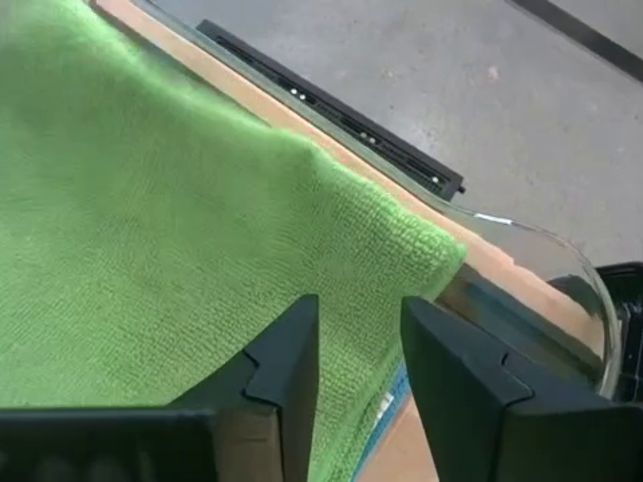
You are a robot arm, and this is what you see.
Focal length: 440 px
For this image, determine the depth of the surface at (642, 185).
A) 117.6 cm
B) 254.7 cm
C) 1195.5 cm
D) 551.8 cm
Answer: A) 117.6 cm
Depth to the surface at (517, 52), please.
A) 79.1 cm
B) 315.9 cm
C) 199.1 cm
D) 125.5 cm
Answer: D) 125.5 cm
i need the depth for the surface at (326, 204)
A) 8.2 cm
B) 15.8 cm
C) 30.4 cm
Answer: B) 15.8 cm
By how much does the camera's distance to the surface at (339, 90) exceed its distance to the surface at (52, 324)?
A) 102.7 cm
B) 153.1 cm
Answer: A) 102.7 cm
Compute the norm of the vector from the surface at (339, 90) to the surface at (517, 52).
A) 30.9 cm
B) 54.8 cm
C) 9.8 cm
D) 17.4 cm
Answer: B) 54.8 cm
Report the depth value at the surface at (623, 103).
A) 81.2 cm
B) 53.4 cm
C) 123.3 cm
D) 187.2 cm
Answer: C) 123.3 cm
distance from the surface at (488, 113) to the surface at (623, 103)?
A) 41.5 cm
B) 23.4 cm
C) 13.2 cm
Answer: A) 41.5 cm
